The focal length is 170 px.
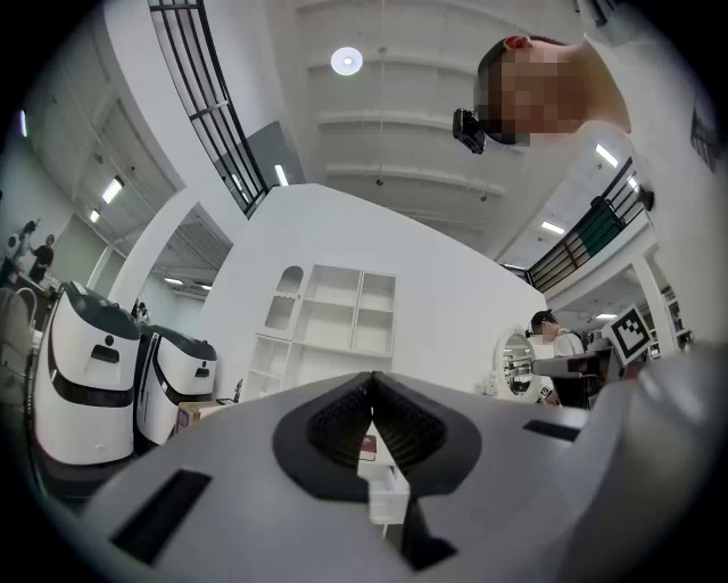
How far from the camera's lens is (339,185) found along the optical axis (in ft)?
16.772

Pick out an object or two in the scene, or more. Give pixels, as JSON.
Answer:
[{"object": "drawer", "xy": [387, 497]}]

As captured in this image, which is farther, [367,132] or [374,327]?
[367,132]

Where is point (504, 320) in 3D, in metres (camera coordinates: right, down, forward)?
(1.375, 0.309, 1.472)

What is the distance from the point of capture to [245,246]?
193.7 centimetres

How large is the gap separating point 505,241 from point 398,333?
21.238 feet

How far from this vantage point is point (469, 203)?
4959 millimetres

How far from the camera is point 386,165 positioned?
14.674ft

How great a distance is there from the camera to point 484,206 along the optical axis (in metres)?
4.913

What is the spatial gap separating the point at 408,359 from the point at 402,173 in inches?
205.51

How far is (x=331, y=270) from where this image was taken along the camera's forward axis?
56.36 inches

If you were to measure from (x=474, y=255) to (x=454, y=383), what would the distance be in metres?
1.429

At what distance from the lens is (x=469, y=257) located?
1.810 metres

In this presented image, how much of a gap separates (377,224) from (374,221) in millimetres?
69

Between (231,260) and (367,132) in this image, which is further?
(367,132)

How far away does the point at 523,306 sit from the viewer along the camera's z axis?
5.057ft

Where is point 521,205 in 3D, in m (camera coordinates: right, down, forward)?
(5.120, -2.847, 4.299)

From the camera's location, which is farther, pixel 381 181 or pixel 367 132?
pixel 381 181
